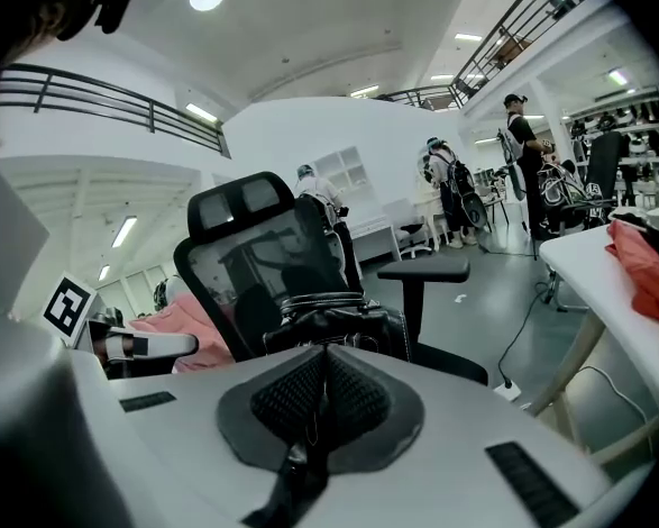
Q1. I want the depth gap: how far behind the surface at (335, 279) is the surface at (394, 228) in centimetres?
A1. 187

Q2. Check whether the surface at (417, 271) lies at a greater depth than the surface at (349, 110). Write 1 for yes and 0 for no.
A2. 0

Q3. depth from camera for the surface at (391, 269)
(Unit: centimetres)
A3. 44

Q4. The surface at (381, 173) is how far from the camera in centimetres?
A4. 231

